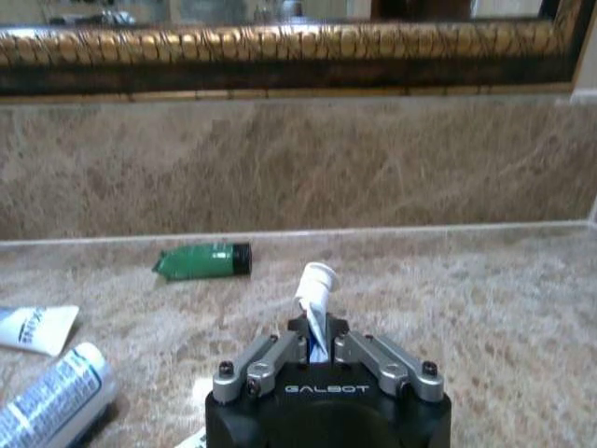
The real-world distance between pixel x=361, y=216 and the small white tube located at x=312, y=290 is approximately 18.0 cm.
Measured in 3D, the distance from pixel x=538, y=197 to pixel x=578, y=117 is 7.7 cm.
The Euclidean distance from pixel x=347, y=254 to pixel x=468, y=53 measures 20.0 cm.
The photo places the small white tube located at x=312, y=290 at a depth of 21.9 cm.
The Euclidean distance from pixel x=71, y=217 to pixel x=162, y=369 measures 23.0 cm.
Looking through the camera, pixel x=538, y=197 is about 37.9 cm away.
